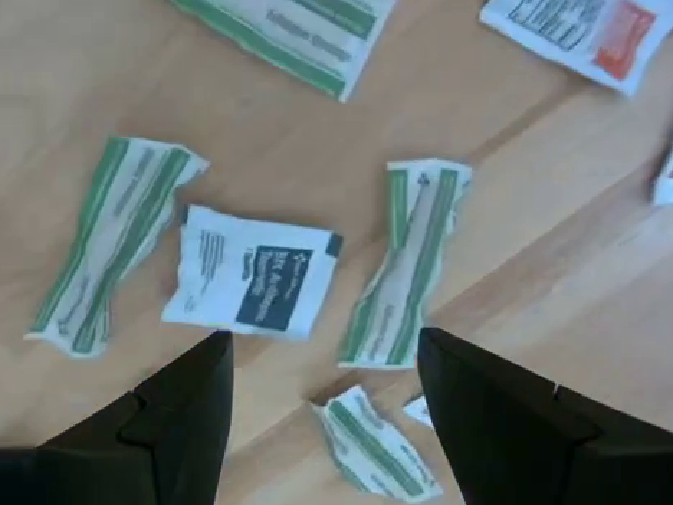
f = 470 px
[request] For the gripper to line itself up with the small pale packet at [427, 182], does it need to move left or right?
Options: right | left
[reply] right
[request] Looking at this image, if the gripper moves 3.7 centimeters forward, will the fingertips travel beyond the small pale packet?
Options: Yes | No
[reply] No
